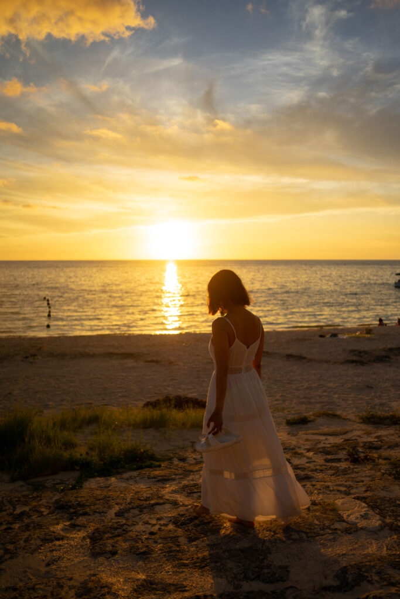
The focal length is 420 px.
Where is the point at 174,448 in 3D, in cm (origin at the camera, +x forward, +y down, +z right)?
(704, 248, -43)

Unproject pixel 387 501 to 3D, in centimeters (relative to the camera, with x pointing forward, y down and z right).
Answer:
(411, 197, 182)

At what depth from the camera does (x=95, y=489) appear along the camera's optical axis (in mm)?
5012

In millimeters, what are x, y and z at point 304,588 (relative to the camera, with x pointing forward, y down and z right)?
(2879, 1974, 710)

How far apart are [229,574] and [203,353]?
54.6 feet

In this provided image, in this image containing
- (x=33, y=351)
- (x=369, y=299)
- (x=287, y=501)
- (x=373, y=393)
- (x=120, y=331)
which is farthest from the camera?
(x=369, y=299)

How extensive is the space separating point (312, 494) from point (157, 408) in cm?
555

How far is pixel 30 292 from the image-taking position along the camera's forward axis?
66.8 meters

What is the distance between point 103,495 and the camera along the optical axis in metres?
4.80

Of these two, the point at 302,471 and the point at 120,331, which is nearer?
the point at 302,471

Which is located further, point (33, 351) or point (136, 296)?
point (136, 296)

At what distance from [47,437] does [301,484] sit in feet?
13.3

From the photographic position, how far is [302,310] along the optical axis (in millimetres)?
45719

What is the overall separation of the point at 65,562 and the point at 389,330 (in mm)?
26580

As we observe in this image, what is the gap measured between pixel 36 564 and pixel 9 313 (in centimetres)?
4109

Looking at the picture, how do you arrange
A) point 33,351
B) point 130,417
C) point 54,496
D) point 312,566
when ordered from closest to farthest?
point 312,566
point 54,496
point 130,417
point 33,351

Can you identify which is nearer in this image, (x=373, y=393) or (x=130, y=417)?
(x=130, y=417)

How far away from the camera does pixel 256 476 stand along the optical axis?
3779mm

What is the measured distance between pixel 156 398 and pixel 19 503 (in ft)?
24.5

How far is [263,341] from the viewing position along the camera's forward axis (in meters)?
4.08

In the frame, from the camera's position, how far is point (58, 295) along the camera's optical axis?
2410 inches

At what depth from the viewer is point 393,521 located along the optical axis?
12.2ft

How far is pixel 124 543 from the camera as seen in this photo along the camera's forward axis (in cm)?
364
